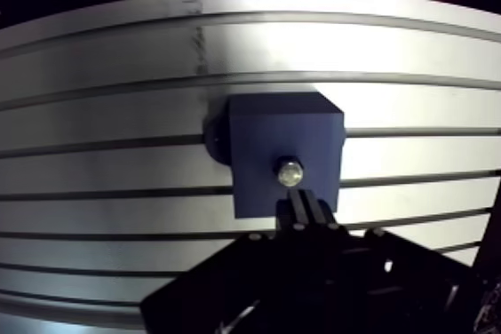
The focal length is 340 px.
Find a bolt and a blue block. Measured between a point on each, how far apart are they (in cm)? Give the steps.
Bolt: pixel (290, 170), depth ≈ 21.7 cm
Blue block: pixel (257, 142), depth ≈ 21.8 cm
Difference across the image ≈ 2.8 cm
Depth difference = 21.8 - 21.7 = 0.1 cm
Total distance = √(difference across the image² + depth difference²) = √(2.8² + 0.1²) = 2.8 cm
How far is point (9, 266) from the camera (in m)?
0.35
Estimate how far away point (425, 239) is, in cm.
34.0
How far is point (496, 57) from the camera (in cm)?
25.6
